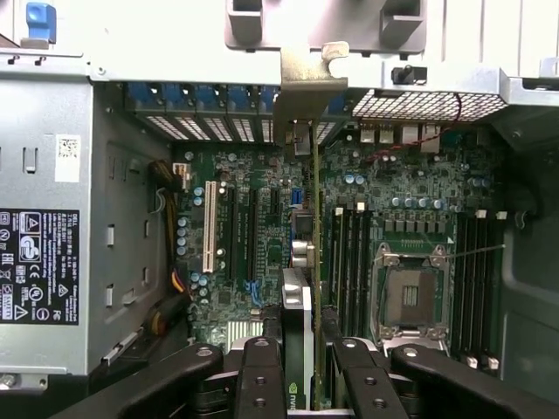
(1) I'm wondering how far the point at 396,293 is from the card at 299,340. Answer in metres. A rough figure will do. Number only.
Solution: 0.23
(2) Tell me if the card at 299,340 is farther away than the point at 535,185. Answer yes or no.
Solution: No
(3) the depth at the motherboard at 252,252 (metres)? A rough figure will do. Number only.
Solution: 0.33
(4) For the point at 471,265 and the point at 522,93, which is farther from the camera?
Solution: point at 471,265
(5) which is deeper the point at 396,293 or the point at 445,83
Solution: point at 396,293
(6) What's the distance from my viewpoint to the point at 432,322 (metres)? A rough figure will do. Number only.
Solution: 0.34
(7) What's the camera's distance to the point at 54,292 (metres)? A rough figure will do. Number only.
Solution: 0.19
